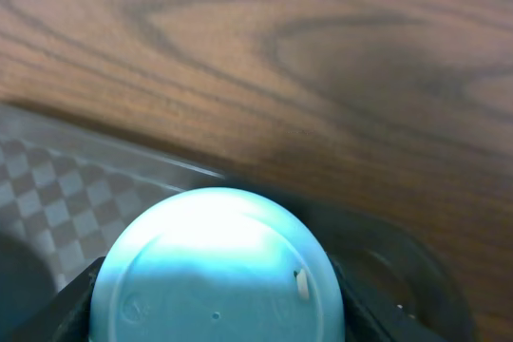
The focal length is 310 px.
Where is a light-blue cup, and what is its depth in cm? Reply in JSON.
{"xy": [218, 275], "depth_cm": 7.6}
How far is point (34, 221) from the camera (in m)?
0.165
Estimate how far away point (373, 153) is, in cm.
16.7
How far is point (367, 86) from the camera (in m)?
0.179
